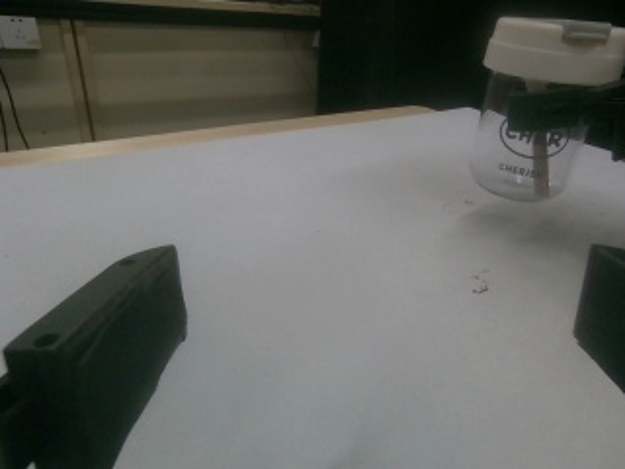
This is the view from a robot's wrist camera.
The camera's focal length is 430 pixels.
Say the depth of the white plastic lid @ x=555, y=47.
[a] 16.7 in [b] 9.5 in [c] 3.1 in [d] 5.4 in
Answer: b
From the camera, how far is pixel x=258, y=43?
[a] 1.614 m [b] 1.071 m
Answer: a
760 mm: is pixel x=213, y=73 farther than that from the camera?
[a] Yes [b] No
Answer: a
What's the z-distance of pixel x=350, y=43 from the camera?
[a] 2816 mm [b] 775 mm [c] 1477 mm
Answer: c
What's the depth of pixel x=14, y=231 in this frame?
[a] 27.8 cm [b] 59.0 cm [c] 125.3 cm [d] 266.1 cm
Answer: a
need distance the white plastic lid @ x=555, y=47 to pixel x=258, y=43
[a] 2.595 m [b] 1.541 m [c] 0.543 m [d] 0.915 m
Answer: b
